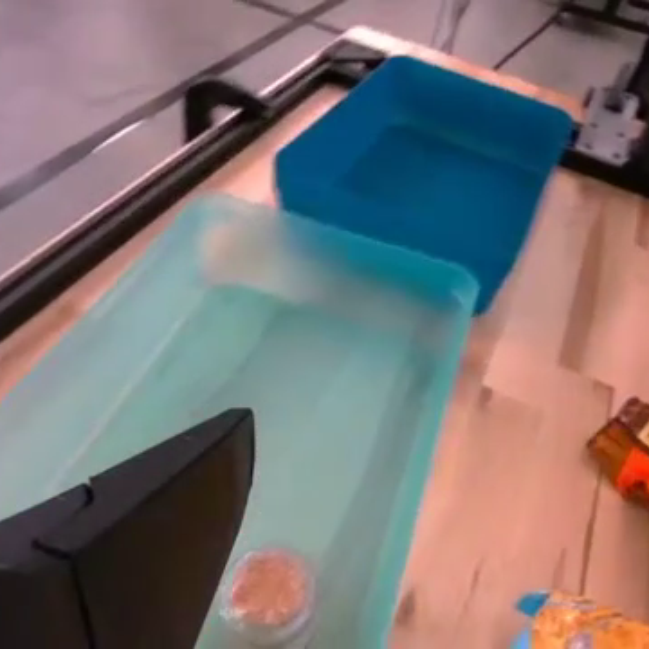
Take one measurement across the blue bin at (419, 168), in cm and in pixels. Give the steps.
Actual span ≈ 20.1 cm
Edge pixels: (331, 109), (532, 219)
Span in pixels = √((532 − 331)² + (219 − 109)²) = 229 px
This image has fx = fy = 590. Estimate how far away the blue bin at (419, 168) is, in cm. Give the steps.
Depth = focal length × actual span / span in pixels = 590 × 20.1 / 229 = 51.8 cm
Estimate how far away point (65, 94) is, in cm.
211.3
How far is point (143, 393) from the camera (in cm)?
33.7
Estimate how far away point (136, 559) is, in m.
0.069
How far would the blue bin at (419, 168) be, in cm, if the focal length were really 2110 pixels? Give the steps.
Depth = focal length × actual span / span in pixels = 2110 × 20.1 / 229 = 185.2 cm
